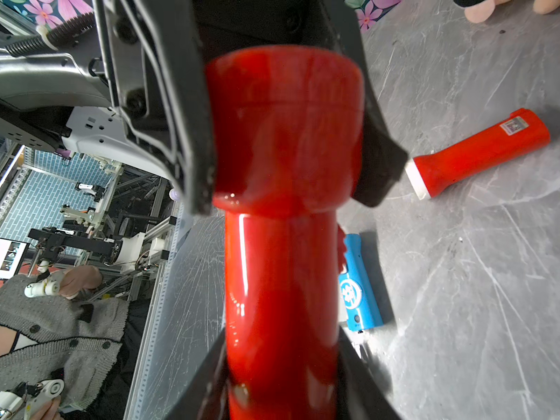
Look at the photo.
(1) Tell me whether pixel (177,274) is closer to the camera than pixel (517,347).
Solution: nope
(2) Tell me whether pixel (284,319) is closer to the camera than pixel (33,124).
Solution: yep
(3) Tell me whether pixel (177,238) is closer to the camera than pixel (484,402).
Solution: nope
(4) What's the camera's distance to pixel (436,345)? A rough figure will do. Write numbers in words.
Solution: twenty-four centimetres
